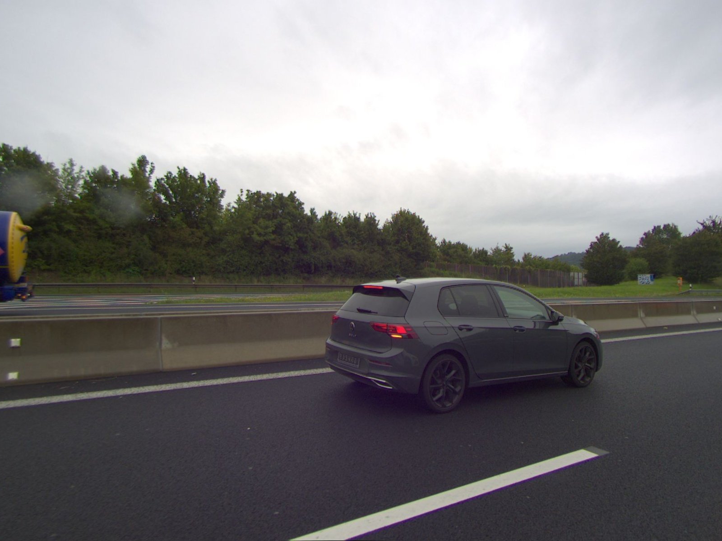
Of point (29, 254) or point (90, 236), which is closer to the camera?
point (29, 254)

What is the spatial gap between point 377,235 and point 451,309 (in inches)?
2342

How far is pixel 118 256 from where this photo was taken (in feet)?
128

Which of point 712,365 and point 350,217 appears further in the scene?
point 350,217

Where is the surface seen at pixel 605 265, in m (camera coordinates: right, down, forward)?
(35.33, -0.66, 66.18)

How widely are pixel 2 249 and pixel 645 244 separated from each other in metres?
92.9

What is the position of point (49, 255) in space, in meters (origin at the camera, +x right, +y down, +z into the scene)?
(-10.22, -0.48, 14.06)

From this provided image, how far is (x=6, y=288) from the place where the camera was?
13.4 metres

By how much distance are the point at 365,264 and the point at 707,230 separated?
155ft

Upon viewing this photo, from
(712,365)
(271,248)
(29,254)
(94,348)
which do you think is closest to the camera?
(94,348)

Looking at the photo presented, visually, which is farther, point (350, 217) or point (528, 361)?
point (350, 217)

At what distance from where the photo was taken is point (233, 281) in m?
42.0

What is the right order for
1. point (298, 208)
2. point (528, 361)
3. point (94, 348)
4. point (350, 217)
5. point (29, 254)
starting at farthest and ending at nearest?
point (350, 217) → point (298, 208) → point (29, 254) → point (94, 348) → point (528, 361)

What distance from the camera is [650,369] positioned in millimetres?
7478

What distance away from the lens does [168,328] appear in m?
6.65

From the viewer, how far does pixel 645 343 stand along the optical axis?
33.8 feet

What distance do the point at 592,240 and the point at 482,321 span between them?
72072 millimetres

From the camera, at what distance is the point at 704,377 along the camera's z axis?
6906 mm

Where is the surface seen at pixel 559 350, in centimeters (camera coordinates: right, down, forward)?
(268, 104, 616)

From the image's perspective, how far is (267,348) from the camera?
7465 millimetres

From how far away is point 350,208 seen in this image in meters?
64.4

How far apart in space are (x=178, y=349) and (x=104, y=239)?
38097 millimetres

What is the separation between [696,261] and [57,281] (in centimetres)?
7379
